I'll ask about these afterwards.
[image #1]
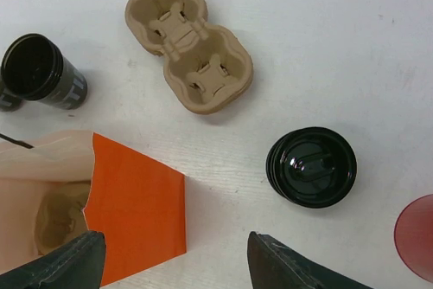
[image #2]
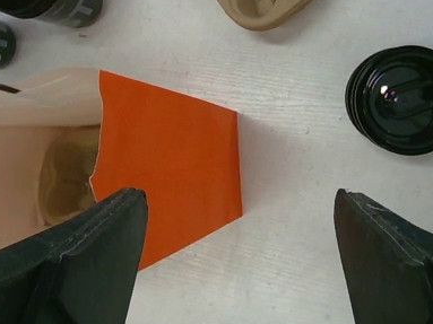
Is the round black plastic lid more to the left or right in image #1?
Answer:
Right
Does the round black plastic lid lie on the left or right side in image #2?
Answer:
Right
